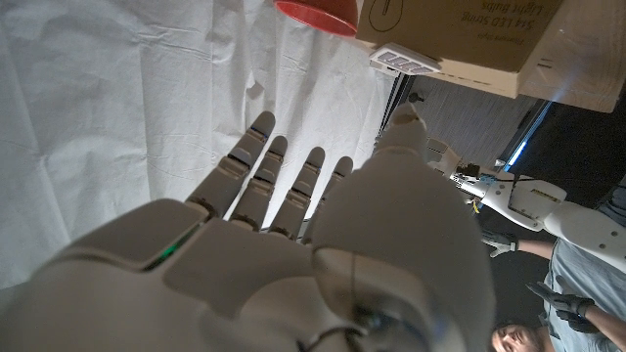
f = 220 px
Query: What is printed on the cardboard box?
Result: It has dark printed text that includes the words "LED String Light Bulbs".
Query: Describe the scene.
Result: A grey robotic hand with jointed fingers reaches over a wrinkled white sheet, near a red object and a cardboard box. On the right, a white robot arm is visible, along with a person wearing gloves and a light-coloured shirt.
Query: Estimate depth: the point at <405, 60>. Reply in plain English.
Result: The point at <405, 60> appears at a camera distance of 7.9 inches.
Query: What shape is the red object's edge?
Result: Its visible edge is smoothly curved.
